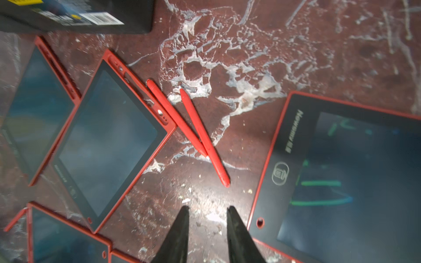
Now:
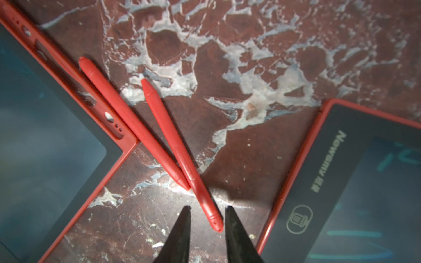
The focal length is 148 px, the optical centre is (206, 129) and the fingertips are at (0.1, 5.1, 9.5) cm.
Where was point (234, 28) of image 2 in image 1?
[231, 56]
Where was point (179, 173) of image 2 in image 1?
[201, 146]
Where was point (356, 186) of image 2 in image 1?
[316, 147]
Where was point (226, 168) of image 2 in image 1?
[230, 141]
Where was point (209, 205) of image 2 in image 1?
[220, 167]
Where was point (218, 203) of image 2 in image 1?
[226, 166]
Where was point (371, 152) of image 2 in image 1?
[322, 123]
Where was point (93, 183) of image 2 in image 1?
[147, 156]
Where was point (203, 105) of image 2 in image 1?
[215, 101]
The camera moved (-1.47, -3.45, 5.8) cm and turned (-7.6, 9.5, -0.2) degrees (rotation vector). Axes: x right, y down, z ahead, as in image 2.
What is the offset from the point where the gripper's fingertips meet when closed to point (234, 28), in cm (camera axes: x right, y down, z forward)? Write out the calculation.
Same point in image 1: (231, 56)
Lens distortion: small
Corrected for the turn = (231, 56) rotated by (7.6, -9.5, 0.2) degrees = (207, 31)
Disparity in x = 207 - 234 = -27 px
Pixels from centre = 207 - 206 = 1 px
Depth = (focal length · move right - pixels from centre · move ahead) / disparity = (148 · (-1.47) - 1 · 5.8) / (-27) = (-217.56 - 5.8) / (-27) = -223.36 / (-27) = 8.3 cm
Right of the camera ≈ 1.6 cm
Down from the camera ≈ -5.3 cm
From the fingertips = (right, down, depth) - fingertips = (1.6, -5.3, 8.3) - (0.1, 5.1, 9.5) = (1.5, -10.4, -1.2) cm
Is that point where the fingertips would close? no
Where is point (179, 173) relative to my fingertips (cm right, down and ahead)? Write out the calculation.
Same point in image 1: (201, 146)
Lens distortion: small
Corrected for the turn = (201, 146) rotated by (7.6, -9.5, 0.2) degrees = (176, 126)
Disparity in y = 126 - 173 = -47 px
Pixels from centre = 126 - 129 = -3 px
Depth = (focal length · move down - pixels from centre · move ahead) / disparity = (148 · (-3.45) - (-3) · 5.8) / (-47) = (-510.6 - (-17.4)) / (-47) = -493.2 / (-47) = 10.5 cm
Right of the camera ≈ -1.9 cm
Down from the camera ≈ 2.9 cm
From the fingertips = (right, down, depth) - fingertips = (-1.9, 2.9, 10.5) - (0.1, 5.1, 9.5) = (-2.0, -2.2, 1.0) cm
Is that point where the fingertips would close? no
